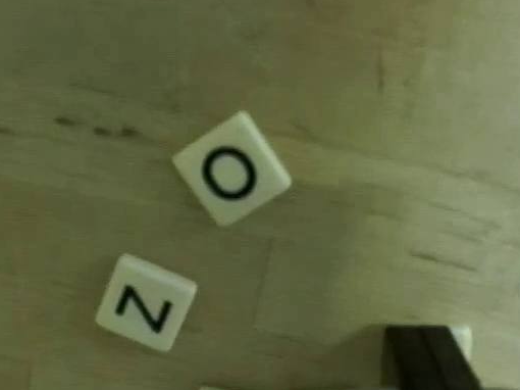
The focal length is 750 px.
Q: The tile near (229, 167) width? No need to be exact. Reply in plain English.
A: The tile near (229, 167) is roughly 2cm across.
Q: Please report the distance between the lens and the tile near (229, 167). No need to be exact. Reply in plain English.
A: Seen from the camera, the tile near (229, 167) lies at a depth of 16cm.
